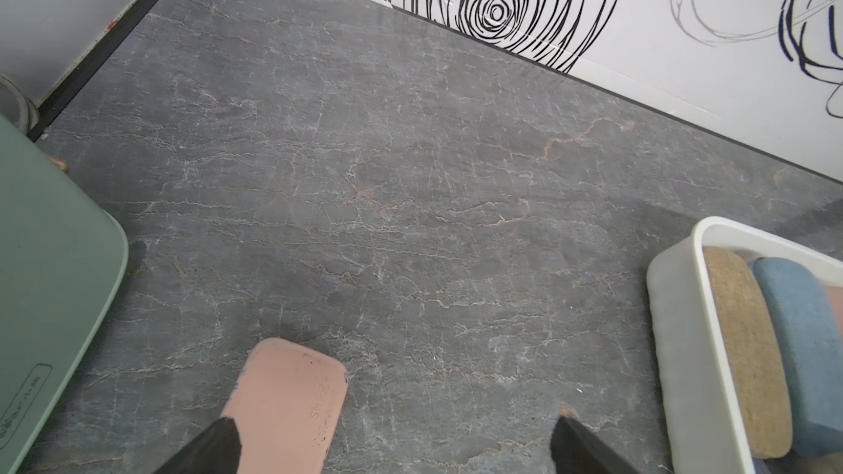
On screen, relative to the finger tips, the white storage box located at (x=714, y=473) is lower.
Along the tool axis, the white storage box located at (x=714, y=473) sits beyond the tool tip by 75mm.
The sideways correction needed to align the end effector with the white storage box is 224mm to the right.
